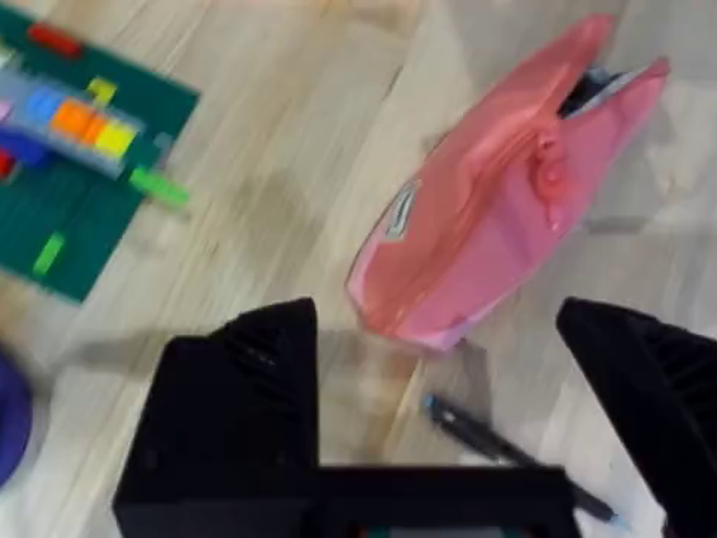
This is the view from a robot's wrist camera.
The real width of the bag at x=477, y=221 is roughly 8.9 cm.
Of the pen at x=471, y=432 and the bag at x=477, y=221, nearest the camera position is the bag.
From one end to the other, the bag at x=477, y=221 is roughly 20.8 cm.
